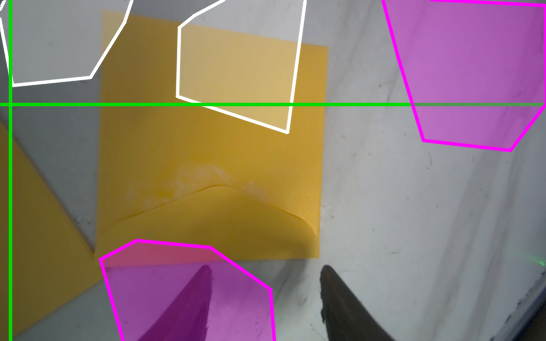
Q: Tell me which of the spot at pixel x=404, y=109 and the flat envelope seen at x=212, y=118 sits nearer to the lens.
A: flat envelope seen at x=212, y=118
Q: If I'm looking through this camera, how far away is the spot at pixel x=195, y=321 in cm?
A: 7.7
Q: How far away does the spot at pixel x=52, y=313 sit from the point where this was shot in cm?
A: 8.8
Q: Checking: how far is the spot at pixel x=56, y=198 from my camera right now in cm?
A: 8.7
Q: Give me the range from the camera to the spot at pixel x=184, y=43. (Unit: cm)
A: 9.4
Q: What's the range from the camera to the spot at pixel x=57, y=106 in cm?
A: 8.6
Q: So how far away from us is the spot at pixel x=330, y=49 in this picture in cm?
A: 10.8
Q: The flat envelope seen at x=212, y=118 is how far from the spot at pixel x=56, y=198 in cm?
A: 7.8
